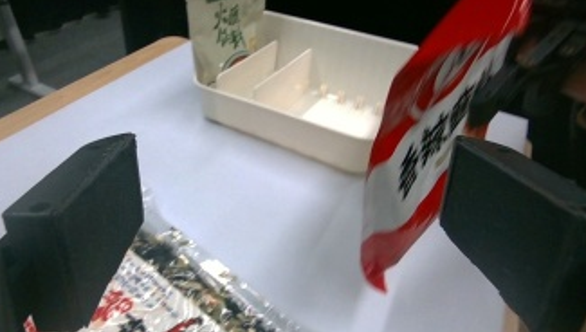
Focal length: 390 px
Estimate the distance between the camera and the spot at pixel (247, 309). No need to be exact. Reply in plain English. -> The camera is 27 cm from the spot at pixel (247, 309).
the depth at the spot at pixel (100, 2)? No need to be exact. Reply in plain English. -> 240 cm, roughly.
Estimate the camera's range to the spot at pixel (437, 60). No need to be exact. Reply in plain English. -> 19 cm, roughly.
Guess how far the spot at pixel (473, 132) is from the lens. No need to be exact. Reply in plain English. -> Approximately 26 cm.
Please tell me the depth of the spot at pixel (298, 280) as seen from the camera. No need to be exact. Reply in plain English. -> It's 30 cm away.
